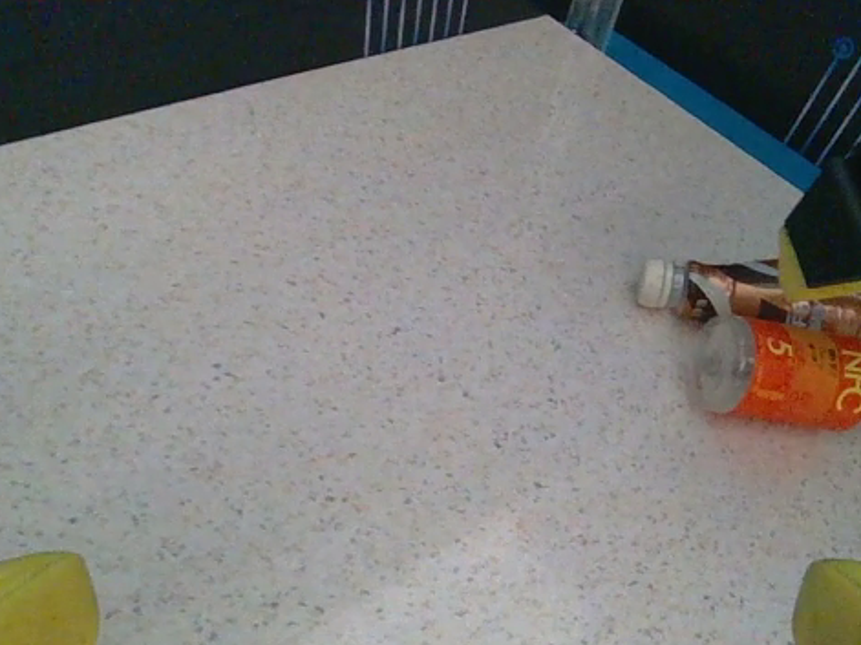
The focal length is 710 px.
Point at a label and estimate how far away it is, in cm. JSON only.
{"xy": [812, 375], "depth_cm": 39.2}
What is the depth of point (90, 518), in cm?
33.8
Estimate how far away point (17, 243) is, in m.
0.44
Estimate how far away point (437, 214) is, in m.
0.52
